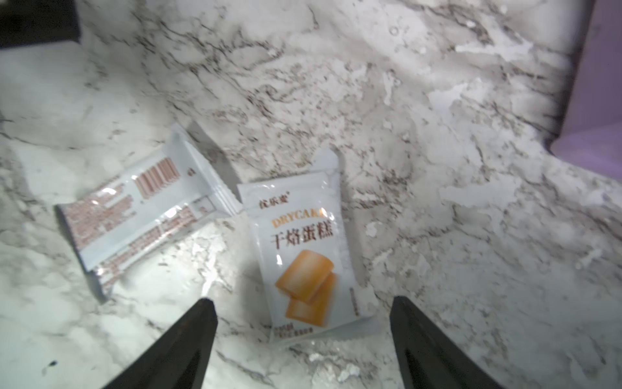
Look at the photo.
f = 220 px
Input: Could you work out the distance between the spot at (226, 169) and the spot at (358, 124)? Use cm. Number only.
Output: 8.3
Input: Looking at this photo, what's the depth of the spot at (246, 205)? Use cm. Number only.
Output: 12.4
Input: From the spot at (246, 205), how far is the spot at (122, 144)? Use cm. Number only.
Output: 8.0
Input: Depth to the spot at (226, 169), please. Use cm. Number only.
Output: 12.8
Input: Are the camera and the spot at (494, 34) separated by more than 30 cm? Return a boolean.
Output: false
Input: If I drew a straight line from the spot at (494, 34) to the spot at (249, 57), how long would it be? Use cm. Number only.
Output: 15.9
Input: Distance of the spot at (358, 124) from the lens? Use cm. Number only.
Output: 13.3
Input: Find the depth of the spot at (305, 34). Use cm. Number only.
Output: 13.9
